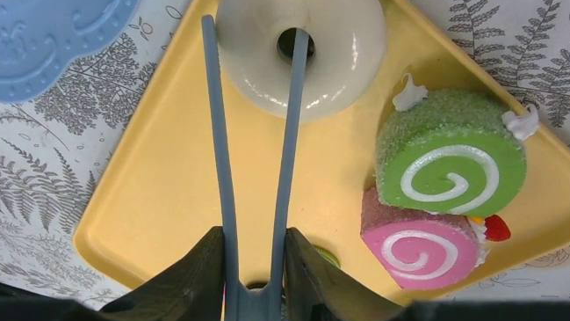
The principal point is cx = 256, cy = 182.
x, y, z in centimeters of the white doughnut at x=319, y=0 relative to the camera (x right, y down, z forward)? 2.2, -6.3, 13.0
